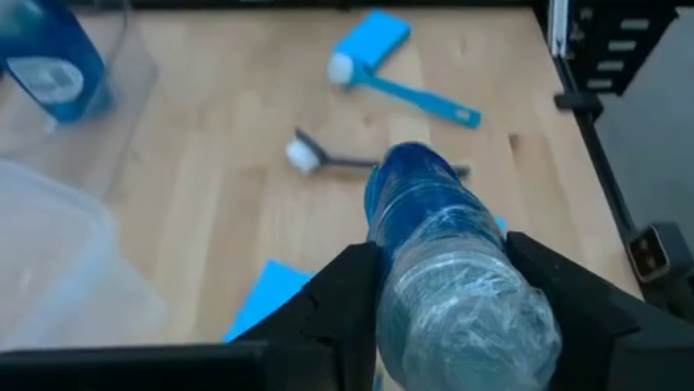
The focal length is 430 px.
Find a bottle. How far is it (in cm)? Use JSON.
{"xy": [38, 42], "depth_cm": 42.3}
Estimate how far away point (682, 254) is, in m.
0.375
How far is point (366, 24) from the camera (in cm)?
60.0
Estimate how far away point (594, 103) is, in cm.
54.5
